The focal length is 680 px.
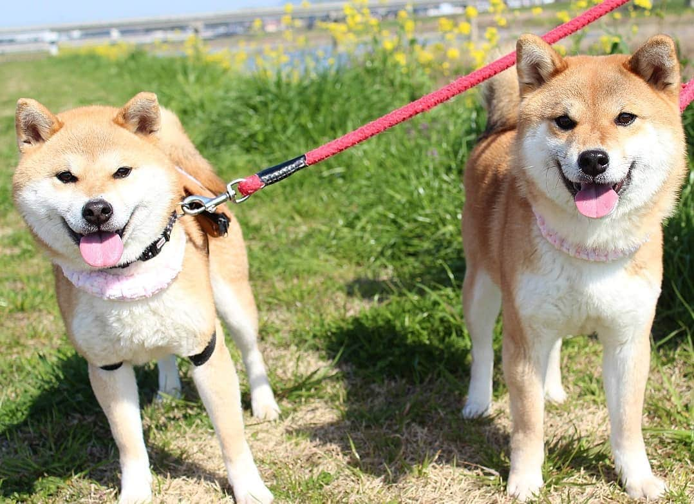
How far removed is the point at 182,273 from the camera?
2.50 m

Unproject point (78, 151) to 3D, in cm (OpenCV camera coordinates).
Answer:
(-89, -33, 227)

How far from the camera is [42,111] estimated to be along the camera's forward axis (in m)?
2.28

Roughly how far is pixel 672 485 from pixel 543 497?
509 mm

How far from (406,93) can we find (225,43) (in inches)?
342

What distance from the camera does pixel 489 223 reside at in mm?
2914

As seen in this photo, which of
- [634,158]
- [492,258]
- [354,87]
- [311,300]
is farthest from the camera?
[354,87]

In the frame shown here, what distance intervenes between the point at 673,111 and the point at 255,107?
4.98 m

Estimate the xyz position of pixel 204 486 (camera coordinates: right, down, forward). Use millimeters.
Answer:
(-596, 981, 2859)

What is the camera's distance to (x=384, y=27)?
27.6 ft

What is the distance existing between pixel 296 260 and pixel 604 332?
8.49 ft

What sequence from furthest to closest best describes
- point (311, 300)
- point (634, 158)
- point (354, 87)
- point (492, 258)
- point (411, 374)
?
point (354, 87), point (311, 300), point (411, 374), point (492, 258), point (634, 158)

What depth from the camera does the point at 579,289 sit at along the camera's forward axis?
7.77 ft

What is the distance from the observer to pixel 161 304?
7.93 feet

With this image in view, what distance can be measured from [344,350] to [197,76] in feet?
21.5

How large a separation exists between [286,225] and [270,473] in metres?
2.72

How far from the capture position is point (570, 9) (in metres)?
6.02

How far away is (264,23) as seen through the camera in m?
10.6

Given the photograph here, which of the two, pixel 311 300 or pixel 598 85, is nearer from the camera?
pixel 598 85

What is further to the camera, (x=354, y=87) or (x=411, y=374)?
(x=354, y=87)

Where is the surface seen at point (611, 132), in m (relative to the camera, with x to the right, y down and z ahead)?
(0.85, -0.38, 2.19)

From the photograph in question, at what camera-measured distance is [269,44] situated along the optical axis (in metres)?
10.2

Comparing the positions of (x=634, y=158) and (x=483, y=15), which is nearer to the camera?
(x=634, y=158)
